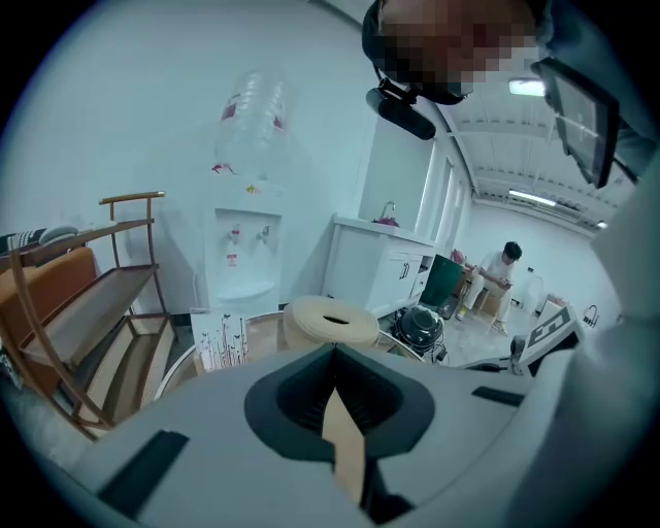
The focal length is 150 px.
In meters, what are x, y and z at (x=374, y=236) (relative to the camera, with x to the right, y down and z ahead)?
(0.240, -0.158, 0.873)

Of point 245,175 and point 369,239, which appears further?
point 369,239

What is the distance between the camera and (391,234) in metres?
0.79

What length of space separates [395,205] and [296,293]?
54.26 inches

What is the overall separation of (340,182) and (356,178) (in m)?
0.16

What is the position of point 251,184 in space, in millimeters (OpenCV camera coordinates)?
(-263, -257, 434)

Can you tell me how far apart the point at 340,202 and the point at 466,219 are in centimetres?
419.6

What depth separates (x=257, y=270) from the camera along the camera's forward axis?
57.2 centimetres

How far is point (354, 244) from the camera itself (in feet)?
3.31

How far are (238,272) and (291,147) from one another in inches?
30.98

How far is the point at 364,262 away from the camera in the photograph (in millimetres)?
937

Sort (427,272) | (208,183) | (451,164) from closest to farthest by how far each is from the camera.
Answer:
(208,183), (427,272), (451,164)

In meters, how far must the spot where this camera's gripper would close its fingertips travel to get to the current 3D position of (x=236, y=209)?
0.50

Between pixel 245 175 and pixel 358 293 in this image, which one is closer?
pixel 245 175

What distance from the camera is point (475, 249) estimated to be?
3.40 meters

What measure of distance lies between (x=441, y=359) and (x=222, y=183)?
1.67 metres

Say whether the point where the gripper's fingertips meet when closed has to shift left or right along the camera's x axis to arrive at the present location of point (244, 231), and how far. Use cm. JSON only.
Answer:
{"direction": "left", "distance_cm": 30.8}

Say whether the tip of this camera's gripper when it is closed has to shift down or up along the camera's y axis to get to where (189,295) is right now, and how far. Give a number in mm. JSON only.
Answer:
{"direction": "down", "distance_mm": 136}

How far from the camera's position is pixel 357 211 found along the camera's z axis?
123.9cm

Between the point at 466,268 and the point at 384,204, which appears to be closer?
the point at 384,204

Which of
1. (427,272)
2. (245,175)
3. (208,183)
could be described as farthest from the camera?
(427,272)

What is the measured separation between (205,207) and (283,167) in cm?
60.6

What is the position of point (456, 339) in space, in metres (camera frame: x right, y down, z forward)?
(1.246, 0.770, 1.241)

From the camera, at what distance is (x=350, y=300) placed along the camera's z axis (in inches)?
40.86

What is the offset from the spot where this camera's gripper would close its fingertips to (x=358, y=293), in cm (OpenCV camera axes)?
(15.4, 13.5, 86.8)

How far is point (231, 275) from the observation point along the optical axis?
0.50 m

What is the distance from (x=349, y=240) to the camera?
1.05m
